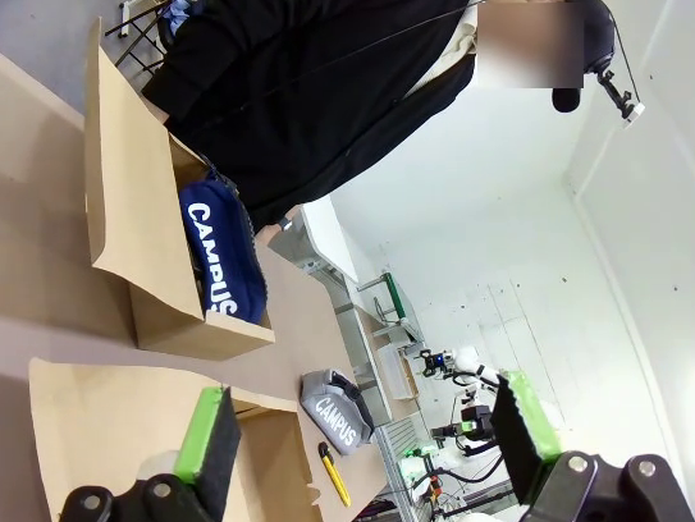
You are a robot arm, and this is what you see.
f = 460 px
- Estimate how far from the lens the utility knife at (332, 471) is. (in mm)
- Depth: 817 millimetres.
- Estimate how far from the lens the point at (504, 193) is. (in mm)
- Depth: 3828 millimetres.
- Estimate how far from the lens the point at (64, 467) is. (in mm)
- Depth: 234 millimetres.
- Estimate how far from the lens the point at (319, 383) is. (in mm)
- Depth: 837 millimetres.
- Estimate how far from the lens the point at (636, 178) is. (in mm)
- Depth: 2733 millimetres.
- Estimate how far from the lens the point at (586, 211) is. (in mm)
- Depth: 3633 millimetres.
